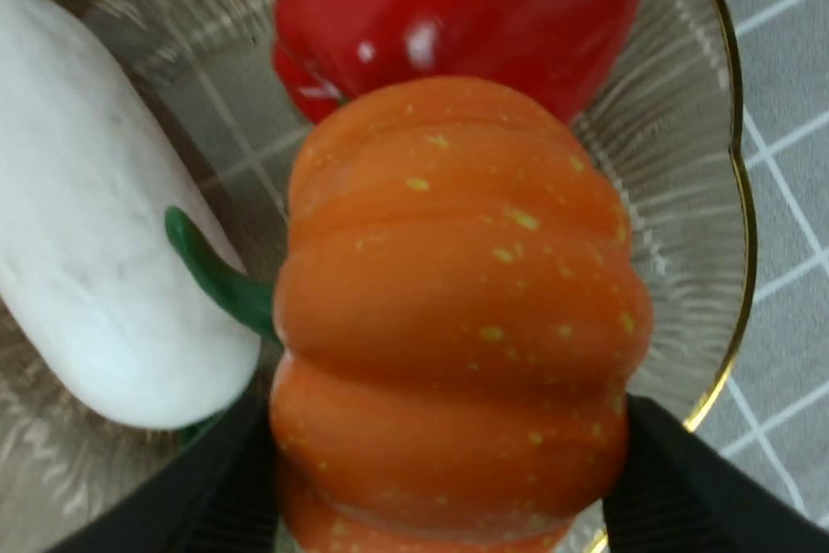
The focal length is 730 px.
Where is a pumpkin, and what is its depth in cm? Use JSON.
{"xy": [463, 311], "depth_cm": 8.6}
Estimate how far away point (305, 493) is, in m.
0.10
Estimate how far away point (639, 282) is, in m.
0.10
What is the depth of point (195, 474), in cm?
9.0
